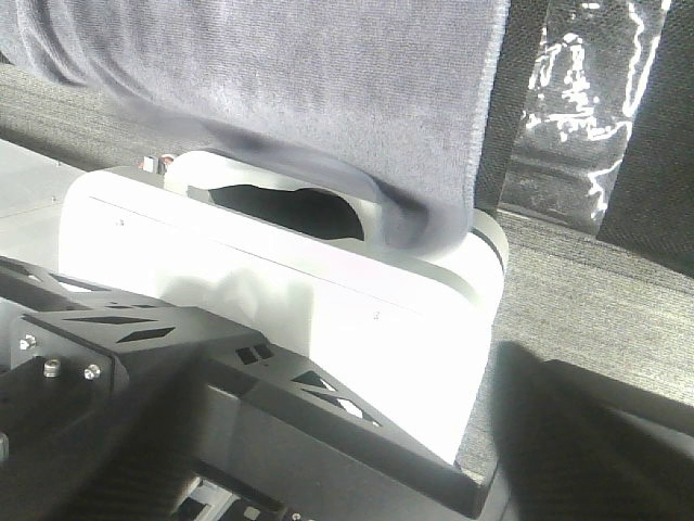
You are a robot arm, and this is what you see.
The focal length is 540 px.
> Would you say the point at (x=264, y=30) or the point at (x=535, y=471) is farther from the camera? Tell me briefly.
The point at (x=264, y=30), it's more distant.
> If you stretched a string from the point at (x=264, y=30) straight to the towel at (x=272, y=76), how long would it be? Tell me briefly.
Around 22 mm.
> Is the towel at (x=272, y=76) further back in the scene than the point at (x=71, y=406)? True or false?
false
